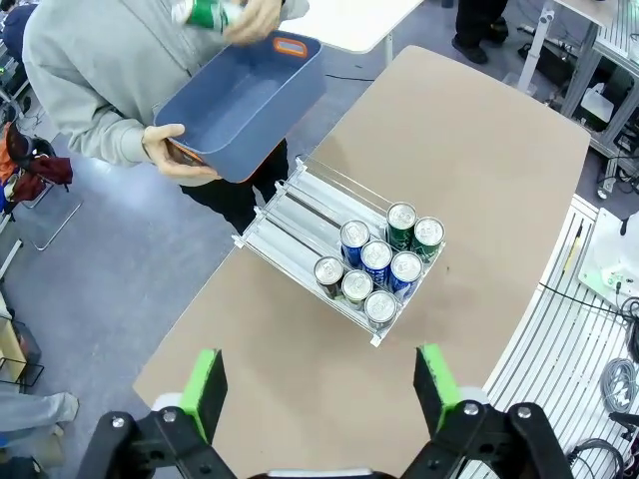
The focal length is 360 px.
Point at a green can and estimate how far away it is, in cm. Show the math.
Position in the image: (429, 229)
Opposite edges: (414, 232), (439, 245)
Size in the image = √((439 − 414)² + (245 − 232)²) = 28 px
Actual size ≈ 4.7 cm
Depth = focal length × actual size / size in the image = 360 × 4.7 / 28 = 60.4 cm
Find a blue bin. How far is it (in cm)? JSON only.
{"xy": [243, 102], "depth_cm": 65.5}
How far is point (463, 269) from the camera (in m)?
0.691
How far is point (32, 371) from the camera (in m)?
1.644
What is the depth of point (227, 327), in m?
0.722
